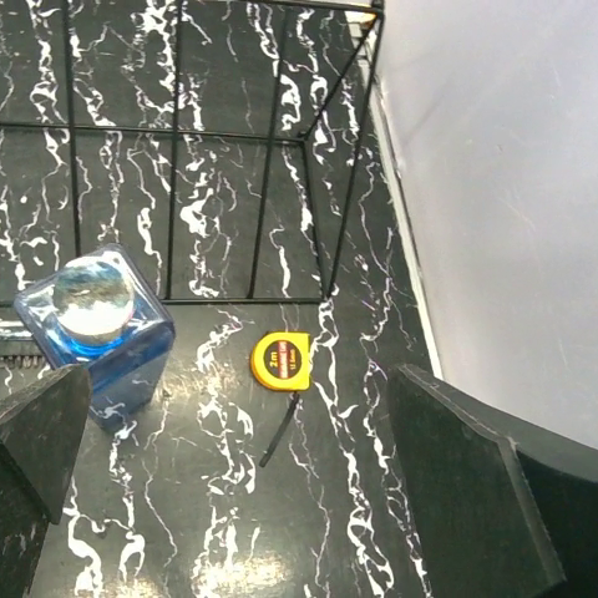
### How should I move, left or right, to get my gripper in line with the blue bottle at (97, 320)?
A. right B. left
B

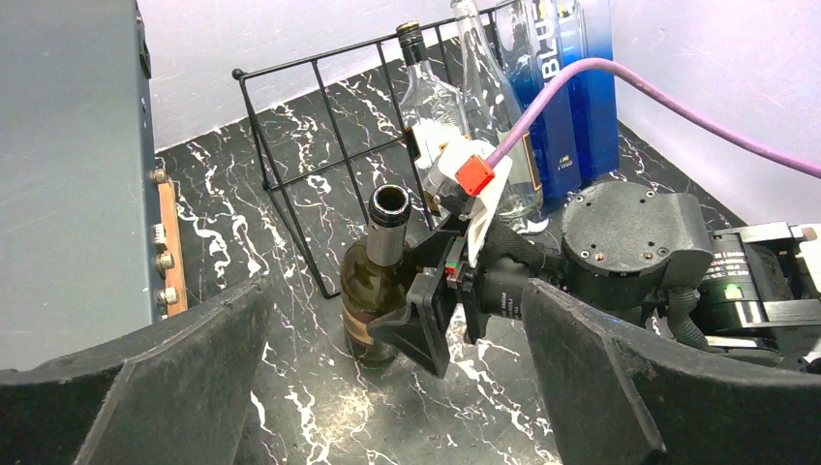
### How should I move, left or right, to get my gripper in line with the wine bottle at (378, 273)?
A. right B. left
B

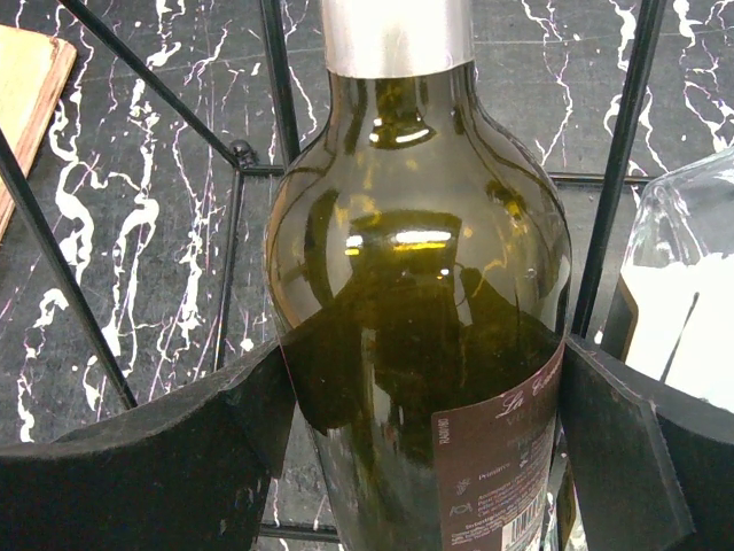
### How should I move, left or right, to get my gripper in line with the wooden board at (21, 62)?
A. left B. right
A

